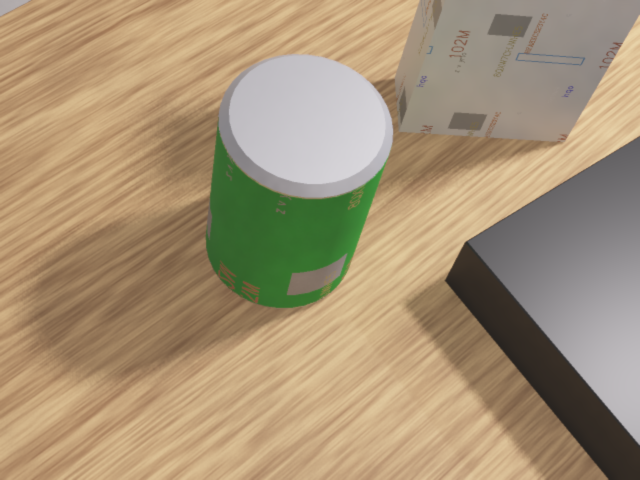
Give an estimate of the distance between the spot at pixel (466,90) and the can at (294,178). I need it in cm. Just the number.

16.2

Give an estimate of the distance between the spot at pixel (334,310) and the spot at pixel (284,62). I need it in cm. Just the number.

13.2

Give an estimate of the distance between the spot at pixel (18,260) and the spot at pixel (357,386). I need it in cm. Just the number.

17.4

